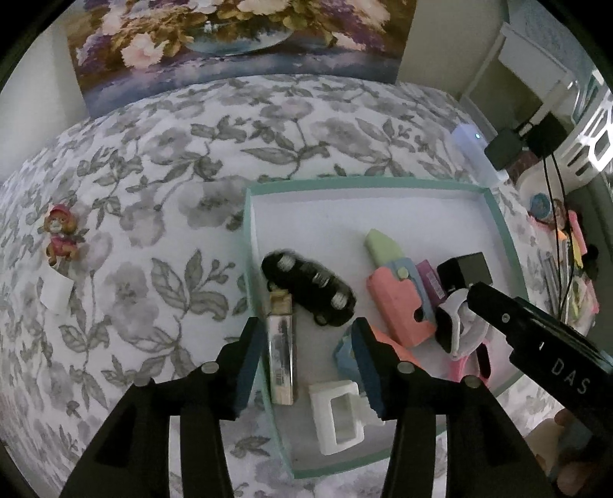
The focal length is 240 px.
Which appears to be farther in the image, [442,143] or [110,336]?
[442,143]

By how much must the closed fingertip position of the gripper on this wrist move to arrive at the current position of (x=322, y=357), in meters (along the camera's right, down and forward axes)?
(0.014, 0.038, 0.041)

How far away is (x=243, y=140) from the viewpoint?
0.775 ft

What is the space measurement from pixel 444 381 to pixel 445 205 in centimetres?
23.2

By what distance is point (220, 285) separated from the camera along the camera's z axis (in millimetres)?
184

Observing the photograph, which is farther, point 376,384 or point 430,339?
point 430,339

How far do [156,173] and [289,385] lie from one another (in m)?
0.25

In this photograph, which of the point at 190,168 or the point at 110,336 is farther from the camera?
the point at 190,168

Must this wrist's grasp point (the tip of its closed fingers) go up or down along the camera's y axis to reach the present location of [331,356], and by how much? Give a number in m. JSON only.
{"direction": "down", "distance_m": 0.039}

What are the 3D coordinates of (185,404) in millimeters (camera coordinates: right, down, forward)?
(-39, 46, 59)

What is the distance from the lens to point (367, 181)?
20.2 centimetres

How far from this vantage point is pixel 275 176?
0.22 m

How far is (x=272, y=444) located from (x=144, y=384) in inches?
5.30

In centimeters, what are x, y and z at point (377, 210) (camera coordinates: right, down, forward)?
(7.1, -5.1, 21.9)

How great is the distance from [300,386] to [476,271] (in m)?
0.19

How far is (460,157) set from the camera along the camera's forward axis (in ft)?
0.91

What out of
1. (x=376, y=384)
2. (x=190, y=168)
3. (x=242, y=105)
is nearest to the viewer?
(x=376, y=384)

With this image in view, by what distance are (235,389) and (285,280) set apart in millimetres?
98

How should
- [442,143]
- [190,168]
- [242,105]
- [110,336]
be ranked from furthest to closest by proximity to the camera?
[442,143] → [242,105] → [190,168] → [110,336]

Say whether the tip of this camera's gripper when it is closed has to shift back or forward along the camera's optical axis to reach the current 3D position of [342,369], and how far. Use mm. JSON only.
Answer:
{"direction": "forward", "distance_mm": 26}

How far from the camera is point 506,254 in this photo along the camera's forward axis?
212mm

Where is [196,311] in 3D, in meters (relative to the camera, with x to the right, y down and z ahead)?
(-0.089, 0.040, 0.175)

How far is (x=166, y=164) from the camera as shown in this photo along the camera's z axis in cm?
21.7

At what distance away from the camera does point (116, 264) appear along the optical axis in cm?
17.7

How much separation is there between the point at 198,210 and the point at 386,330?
0.20m

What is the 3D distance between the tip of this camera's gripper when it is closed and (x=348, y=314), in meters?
0.04

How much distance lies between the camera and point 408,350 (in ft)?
0.53
